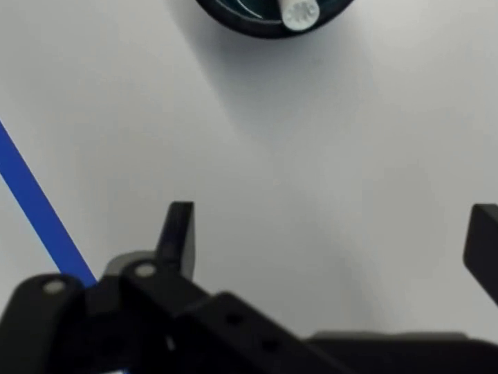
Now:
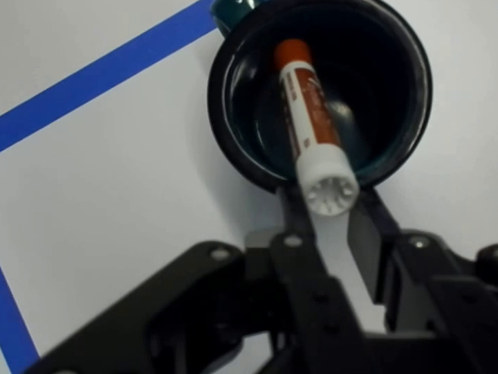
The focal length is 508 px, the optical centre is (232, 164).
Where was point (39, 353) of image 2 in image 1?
[38, 184]
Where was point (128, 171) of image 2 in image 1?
[105, 18]
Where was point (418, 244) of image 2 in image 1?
on the gripper
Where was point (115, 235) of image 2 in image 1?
[98, 79]
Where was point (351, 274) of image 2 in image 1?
[311, 113]
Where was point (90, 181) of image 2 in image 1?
[69, 28]
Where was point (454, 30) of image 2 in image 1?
out of view
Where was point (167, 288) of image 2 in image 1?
on the gripper
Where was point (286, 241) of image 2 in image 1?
on the gripper
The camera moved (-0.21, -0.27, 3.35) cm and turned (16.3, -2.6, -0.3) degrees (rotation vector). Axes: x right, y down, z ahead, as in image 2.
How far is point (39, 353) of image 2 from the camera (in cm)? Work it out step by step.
Match in image 1: (38, 184)
Lens distortion: small
Corrected for the turn = (38, 184) rotated by (-16.3, 2.6, 0.3) degrees = (54, 332)
Disparity in y = 332 − 353 = -21 px
Pixels from centre = 332 − 164 = 168 px
Depth = (focal length × move down − pixels from centre × move ahead) / disparity = (508 × (-0.27) − 168 × 3.35) / (-21) = (-137.16 − 562.8) / (-21) = -699.96 / (-21) = 33.3 cm
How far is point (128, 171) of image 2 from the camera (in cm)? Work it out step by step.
Match in image 1: (105, 18)
Lens distortion: small
Corrected for the turn = (105, 18) rotated by (-16.3, 2.6, 0.3) degrees = (134, 166)
Disparity in x = 134 − 128 = 6 px, too small to triangulate
Depth by eye ≈ 34.2 cm
